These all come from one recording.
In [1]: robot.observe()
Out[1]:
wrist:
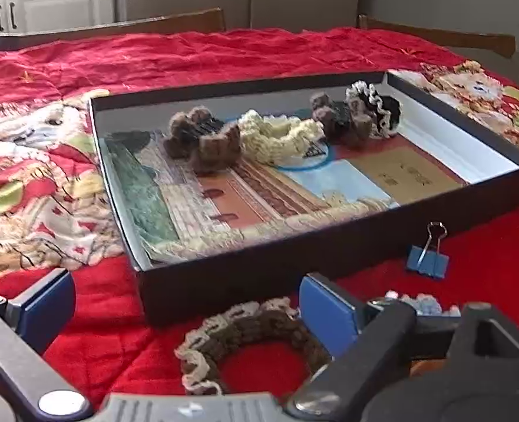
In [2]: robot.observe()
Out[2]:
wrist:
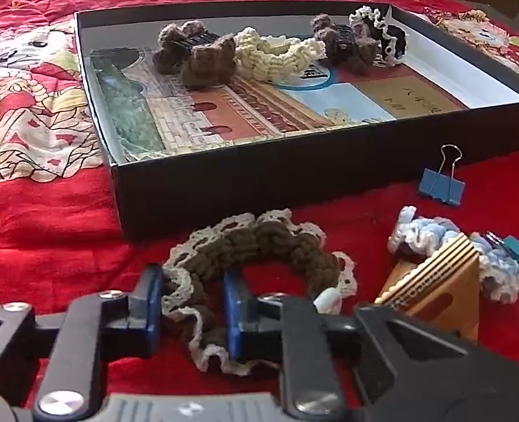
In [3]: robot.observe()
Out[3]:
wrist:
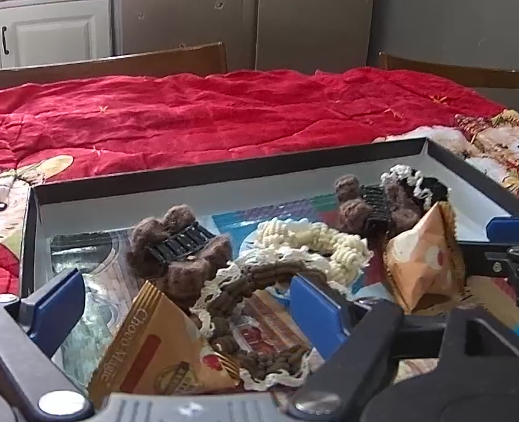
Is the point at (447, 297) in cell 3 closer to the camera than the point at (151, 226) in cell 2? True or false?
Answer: false
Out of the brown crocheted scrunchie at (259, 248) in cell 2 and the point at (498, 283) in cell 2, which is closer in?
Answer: the point at (498, 283) in cell 2
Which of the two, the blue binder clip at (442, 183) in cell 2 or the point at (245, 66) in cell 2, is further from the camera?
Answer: the point at (245, 66) in cell 2
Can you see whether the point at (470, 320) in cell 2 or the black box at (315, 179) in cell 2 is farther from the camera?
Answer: the black box at (315, 179) in cell 2
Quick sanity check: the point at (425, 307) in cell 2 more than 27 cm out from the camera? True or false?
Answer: false
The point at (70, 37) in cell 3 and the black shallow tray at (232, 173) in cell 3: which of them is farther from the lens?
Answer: the point at (70, 37) in cell 3
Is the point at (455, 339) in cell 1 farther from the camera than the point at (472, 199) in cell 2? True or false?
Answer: false
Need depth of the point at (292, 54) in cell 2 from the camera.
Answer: 29.6 cm
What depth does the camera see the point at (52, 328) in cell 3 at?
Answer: 11.1 cm
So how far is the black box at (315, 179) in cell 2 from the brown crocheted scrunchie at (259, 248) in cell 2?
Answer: 5.2 cm
